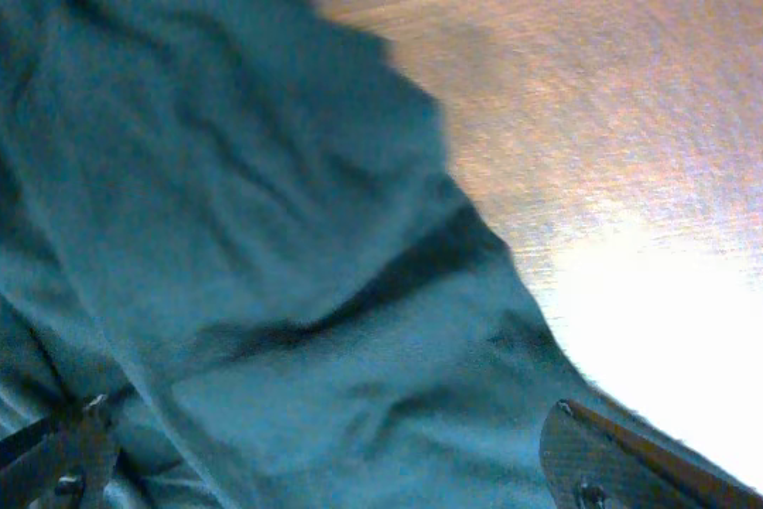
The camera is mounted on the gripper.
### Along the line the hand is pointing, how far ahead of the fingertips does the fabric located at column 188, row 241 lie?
11.5cm

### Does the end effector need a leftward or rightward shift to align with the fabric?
left

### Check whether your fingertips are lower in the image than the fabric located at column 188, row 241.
yes

